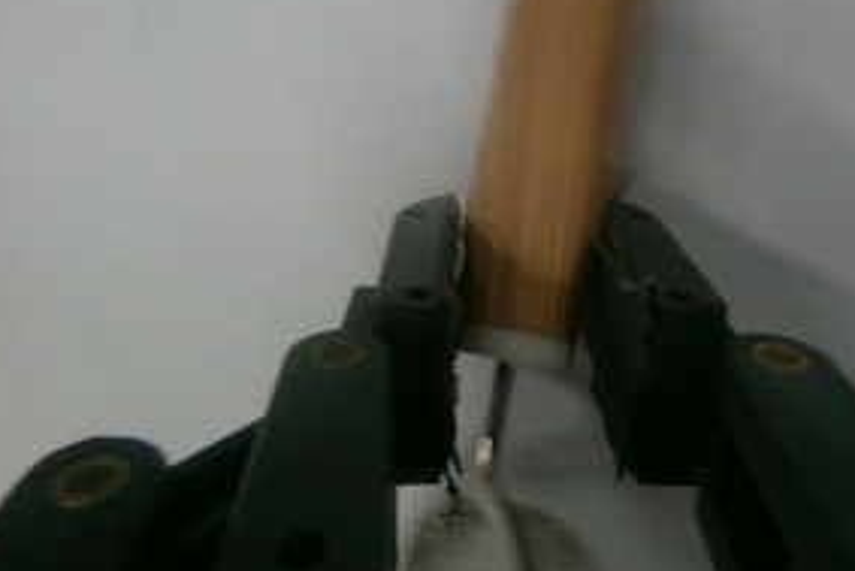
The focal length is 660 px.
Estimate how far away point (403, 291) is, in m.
0.08
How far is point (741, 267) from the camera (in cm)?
11.1
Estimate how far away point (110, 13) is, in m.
0.15
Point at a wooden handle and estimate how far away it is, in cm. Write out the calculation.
Position in the image: (542, 173)
Endpoints: (495, 91), (617, 117)
Size in pixels = √((617 − 495)² + (117 − 91)²) = 125 px
Actual size ≈ 1.7 cm
Distance = focal length × actual size ÷ size in pixels = 660 × 1.7 ÷ 125 = 9.0 cm
